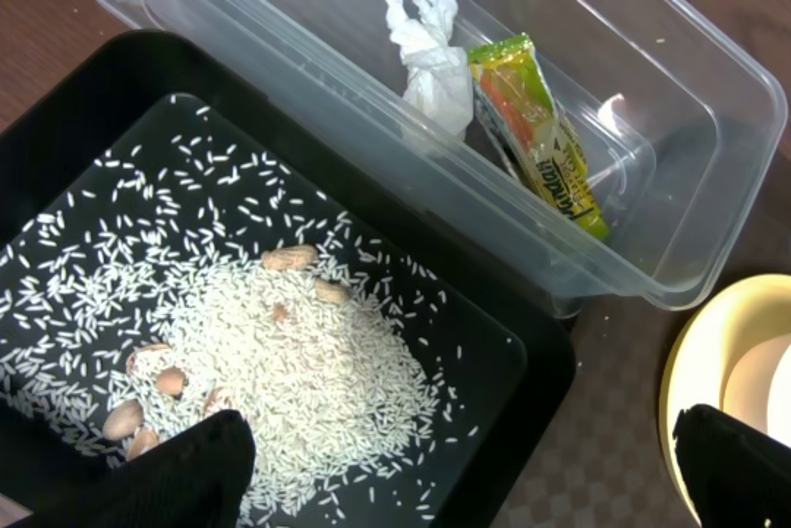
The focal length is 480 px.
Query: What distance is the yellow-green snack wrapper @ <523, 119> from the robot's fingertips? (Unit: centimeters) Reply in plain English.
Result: The yellow-green snack wrapper @ <523, 119> sits 22.0 cm from the gripper's fingertips.
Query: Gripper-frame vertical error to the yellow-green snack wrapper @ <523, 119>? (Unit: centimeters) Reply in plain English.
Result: For the arm to point straight at the yellow-green snack wrapper @ <523, 119>, its up/down shift in the gripper's frame is 2.7 cm up.
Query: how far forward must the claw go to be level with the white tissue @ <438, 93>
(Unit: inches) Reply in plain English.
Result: To be level with the white tissue @ <438, 93>, the gripper must still advance 7.7 in.
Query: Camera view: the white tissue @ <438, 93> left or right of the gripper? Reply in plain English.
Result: With respect to the fingers, the white tissue @ <438, 93> is located on the left.
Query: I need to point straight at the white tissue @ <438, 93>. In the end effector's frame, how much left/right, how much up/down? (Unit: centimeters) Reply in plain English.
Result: The sideways and vertical offset from the gripper's axis to the white tissue @ <438, 93> is 1.1 cm left and 4.3 cm up.
